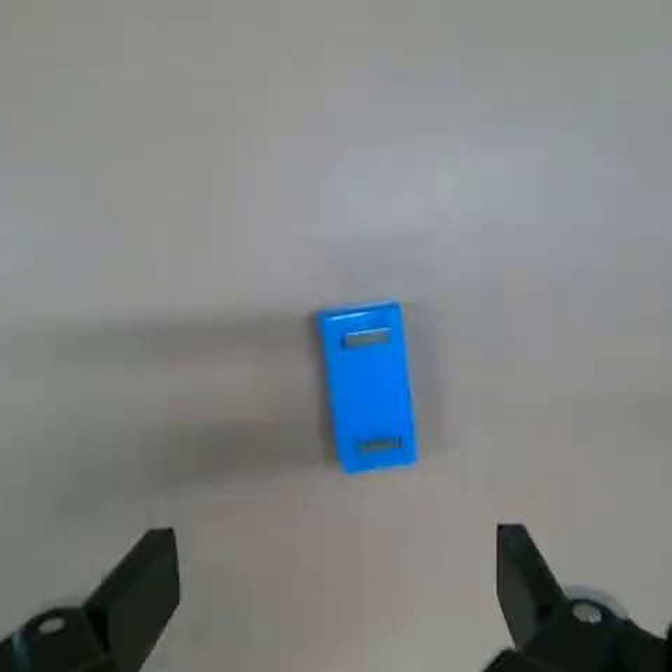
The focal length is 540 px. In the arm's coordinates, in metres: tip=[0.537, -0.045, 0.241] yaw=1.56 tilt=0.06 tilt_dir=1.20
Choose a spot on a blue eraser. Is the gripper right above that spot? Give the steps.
Blue eraser: at (368, 387)
Where the gripper would land: (343, 378)
Offset right in the picture ~ 0.016 m
Offset up in the picture ~ -0.006 m
Picture right, in the arm's axes = (cos(yaw), sin(yaw)) = (cos(1.56), sin(1.56)) = (0.011, 1.000)
Picture up, in the arm's axes = (-sin(yaw), cos(yaw)) = (-1.000, 0.011)
Move = offset right * picture right + offset up * picture up = 0.016 * (0.011, 1.000) + (-0.006) * (-1.000, 0.011) = (0.006, 0.016) m
New position = tip + move = (0.537, -0.045) + (0.006, 0.016) = (0.543, -0.029) m
Length of the move = sqrt(0.006**2 + 0.016**2) = 0.017 m
Lined up (within 0.02 m)? 0.017 < 0.02, so yes
